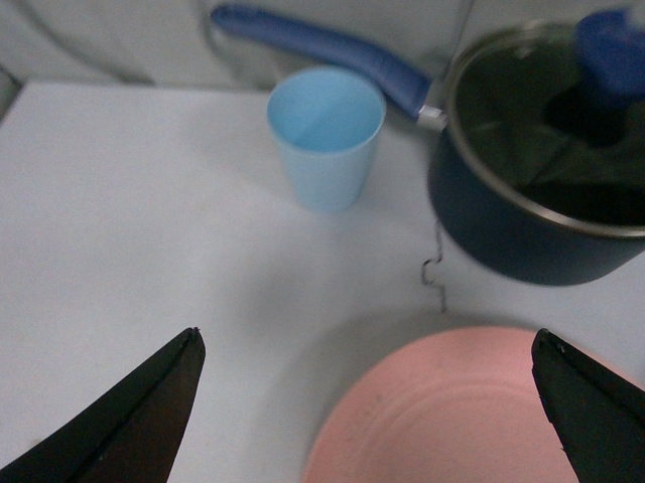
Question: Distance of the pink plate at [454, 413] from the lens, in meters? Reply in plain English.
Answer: From the viewpoint of this photo, the pink plate at [454, 413] is 0.243 m away.

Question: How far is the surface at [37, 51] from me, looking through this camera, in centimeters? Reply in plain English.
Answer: The depth of the surface at [37, 51] is 34.4 cm.

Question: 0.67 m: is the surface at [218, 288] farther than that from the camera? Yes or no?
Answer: No

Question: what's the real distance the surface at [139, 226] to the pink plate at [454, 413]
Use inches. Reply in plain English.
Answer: The segment joining the surface at [139, 226] and the pink plate at [454, 413] has a length of 10.4 in.

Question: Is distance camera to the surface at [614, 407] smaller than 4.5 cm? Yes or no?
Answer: No

